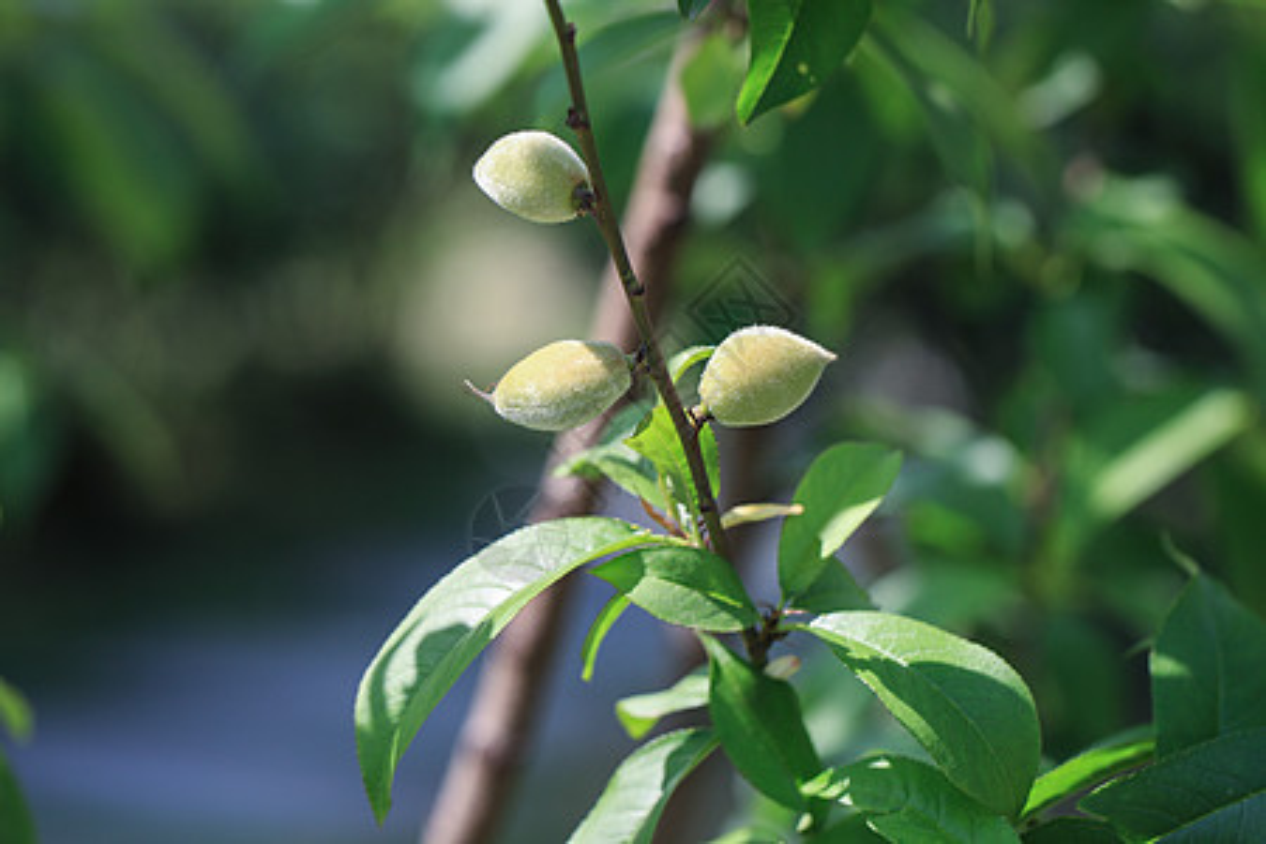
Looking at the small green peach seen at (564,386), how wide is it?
0.014 m

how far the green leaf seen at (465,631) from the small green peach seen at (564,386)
0.043 m

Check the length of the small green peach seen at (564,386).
0.022 m

